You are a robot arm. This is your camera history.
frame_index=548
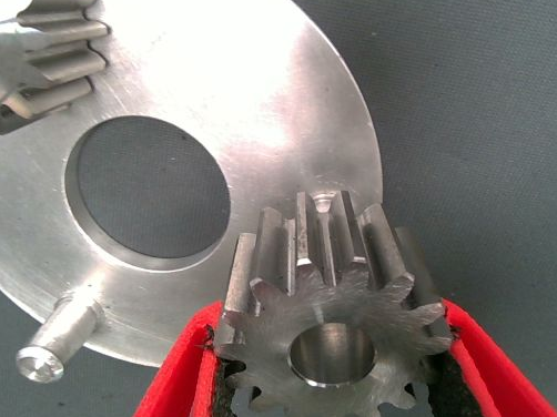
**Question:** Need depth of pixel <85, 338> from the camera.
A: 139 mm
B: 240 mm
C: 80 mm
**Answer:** A

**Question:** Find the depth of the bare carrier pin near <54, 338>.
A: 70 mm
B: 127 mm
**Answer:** B

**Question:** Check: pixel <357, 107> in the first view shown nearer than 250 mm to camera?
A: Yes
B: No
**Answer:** A

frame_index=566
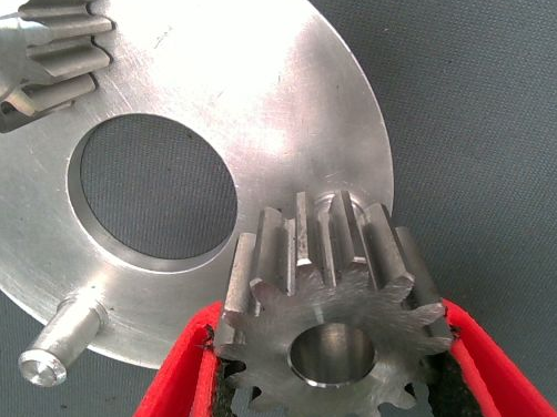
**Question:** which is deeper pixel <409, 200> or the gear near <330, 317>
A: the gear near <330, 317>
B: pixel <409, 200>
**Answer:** B

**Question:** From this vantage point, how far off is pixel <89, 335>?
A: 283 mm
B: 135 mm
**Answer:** B

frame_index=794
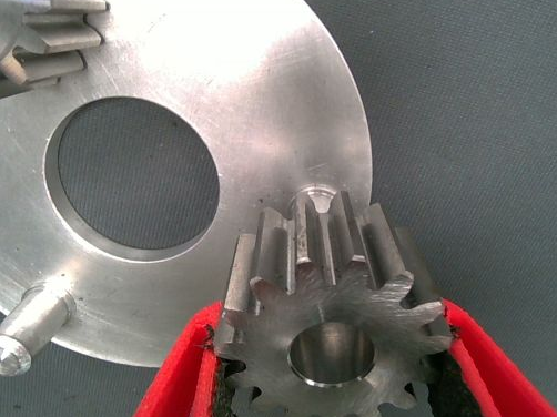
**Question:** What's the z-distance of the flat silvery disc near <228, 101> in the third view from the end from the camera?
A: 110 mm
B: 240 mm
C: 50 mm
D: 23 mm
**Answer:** A

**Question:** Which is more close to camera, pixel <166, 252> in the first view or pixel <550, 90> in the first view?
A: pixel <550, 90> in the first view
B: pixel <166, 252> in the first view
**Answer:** A

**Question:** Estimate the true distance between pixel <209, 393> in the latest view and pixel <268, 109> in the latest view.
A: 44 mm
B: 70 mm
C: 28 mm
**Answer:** B

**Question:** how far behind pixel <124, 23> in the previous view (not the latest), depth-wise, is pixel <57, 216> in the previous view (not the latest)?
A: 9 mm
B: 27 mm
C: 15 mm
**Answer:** B

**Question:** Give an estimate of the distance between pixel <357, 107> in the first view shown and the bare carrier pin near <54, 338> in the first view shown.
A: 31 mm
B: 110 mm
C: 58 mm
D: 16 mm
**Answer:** B

